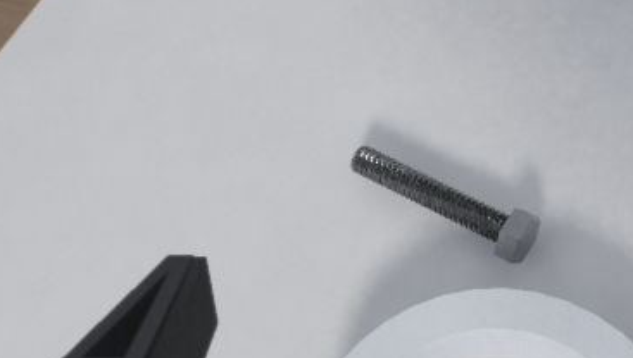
point [571, 357] distance from viewpoint (centimetres) = 23
distance point [356, 157] to the bolt at [451, 203] (centimetres) = 4
d_depth(point [16, 200], the bolt at [451, 203]) (centimetres) = 5
true distance point [16, 200] to point [294, 159] (centimetres) = 9
sensor-to-point [356, 157] distance (centimetres) = 29
point [294, 159] distance from viewpoint (centimetres) = 31
nearer the camera, point [628, 284] or point [97, 62] = point [628, 284]
real distance point [97, 62] to point [628, 284] (centimetres) = 21
